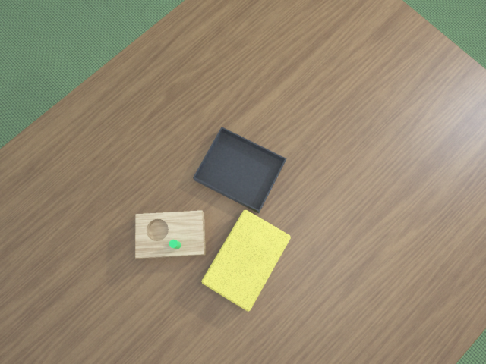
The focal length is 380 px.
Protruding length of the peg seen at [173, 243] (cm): 2.9
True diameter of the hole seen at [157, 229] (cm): 2.8
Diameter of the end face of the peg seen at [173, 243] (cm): 1.0
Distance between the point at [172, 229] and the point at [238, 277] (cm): 10.3
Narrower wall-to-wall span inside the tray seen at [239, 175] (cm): 7.8
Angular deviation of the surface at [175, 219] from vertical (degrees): 90
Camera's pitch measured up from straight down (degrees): 13
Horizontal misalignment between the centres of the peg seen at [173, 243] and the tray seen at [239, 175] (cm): 13.0
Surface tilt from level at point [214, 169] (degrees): 0
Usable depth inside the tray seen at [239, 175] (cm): 1.5
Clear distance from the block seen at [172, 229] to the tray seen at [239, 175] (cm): 3.4
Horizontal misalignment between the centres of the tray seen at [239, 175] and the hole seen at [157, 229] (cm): 13.4
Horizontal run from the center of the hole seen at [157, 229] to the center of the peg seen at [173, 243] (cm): 3.2
